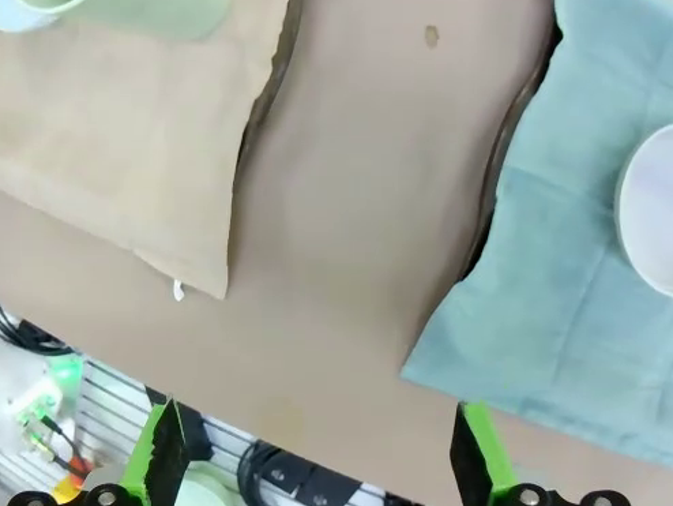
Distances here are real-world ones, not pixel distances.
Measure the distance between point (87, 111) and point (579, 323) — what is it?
0.418 meters

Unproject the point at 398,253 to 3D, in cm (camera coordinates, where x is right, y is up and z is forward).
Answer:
(4.5, 0.0, 35.7)

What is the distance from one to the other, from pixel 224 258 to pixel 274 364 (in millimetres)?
97

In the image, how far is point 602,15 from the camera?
278 millimetres

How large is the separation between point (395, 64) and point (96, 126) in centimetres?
23.9

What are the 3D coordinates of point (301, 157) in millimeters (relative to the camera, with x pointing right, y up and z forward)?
(-25, 69, 353)

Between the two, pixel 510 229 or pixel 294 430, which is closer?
pixel 510 229

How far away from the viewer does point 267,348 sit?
0.392 metres

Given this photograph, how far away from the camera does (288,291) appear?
1.239 ft

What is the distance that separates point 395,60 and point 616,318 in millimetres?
248

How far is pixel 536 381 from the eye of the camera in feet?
1.123

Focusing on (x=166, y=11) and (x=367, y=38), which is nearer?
(x=166, y=11)

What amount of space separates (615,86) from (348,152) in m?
0.198

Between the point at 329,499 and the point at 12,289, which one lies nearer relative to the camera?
the point at 12,289

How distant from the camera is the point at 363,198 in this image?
35.3 cm

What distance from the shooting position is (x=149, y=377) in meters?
0.419

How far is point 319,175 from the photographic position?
0.354 meters

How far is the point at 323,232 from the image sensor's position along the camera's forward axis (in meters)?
0.363

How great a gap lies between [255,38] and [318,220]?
14.1 cm

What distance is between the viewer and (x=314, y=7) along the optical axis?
1.073 ft

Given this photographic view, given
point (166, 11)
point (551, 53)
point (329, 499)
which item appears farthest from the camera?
point (329, 499)

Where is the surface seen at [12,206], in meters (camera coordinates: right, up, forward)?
(-0.312, 0.048, 0.407)

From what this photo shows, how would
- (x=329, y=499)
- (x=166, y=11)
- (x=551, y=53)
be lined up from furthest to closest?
1. (x=329, y=499)
2. (x=551, y=53)
3. (x=166, y=11)
